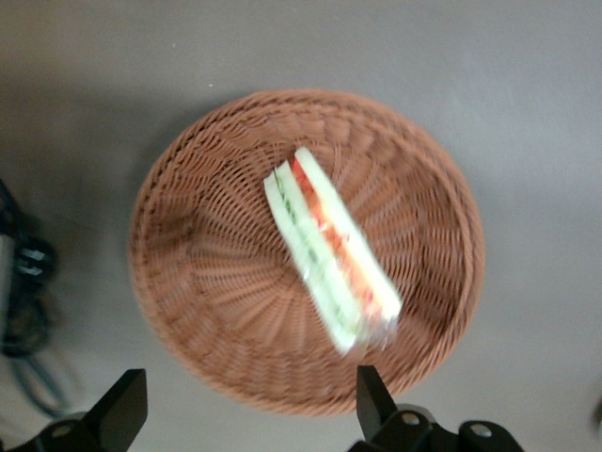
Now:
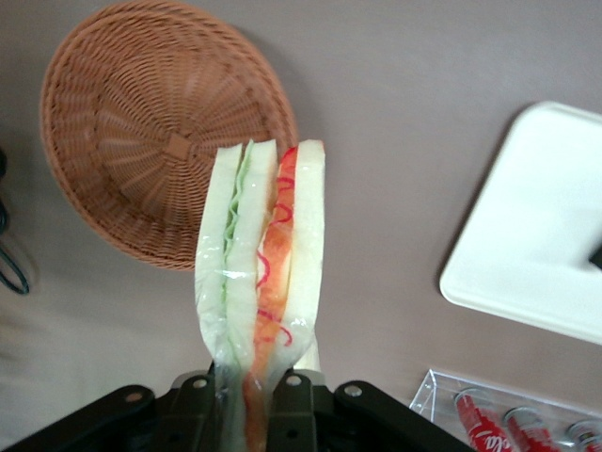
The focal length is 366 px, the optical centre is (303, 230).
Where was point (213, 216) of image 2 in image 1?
moved
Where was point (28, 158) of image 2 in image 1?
[92, 259]
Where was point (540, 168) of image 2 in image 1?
out of view
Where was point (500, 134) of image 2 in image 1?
out of view
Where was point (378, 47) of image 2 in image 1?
[576, 150]
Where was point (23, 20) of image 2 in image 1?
[117, 97]
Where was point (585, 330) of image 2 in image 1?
out of view
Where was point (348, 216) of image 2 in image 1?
[501, 341]
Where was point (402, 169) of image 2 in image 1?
[579, 291]
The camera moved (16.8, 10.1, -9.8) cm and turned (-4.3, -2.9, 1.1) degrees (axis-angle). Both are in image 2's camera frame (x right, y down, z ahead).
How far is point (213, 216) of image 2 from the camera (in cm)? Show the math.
In image 1: it moved, so can't triangulate
Estimated depth ≈ 13.9 cm
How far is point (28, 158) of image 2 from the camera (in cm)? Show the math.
In image 1: (92, 259)
Lens distortion: small
Corrected for the turn = (92, 259) rotated by (4.3, 2.9, -1.1) degrees = (117, 235)
Disparity in x = 117 - 28 = 89 px
Pixels from centre = 117 - 303 = -186 px
Depth = (focal length · move right - pixels from centre · move ahead) / disparity = (366 · 16.8 - (-186) · (-9.8)) / 89 = (6148.8 - 1822.8) / 89 = 4326 / 89 = 48.6 cm
